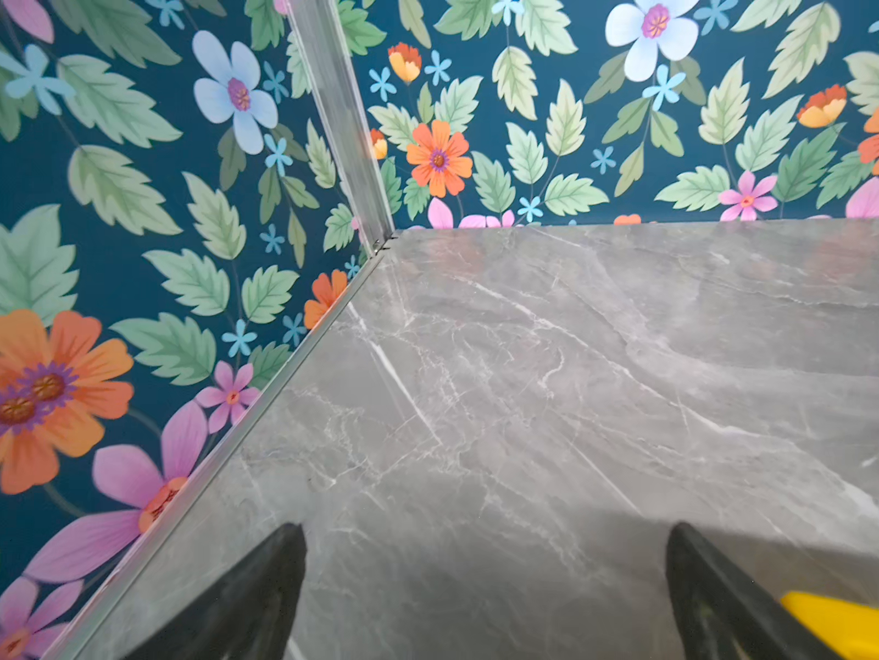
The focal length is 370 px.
How far must the fingertips go to be at the yellow bin at (866, 633) (cm)? Tell me briefly.
The separation between the fingertips and the yellow bin at (866, 633) measures 9.5 centimetres.
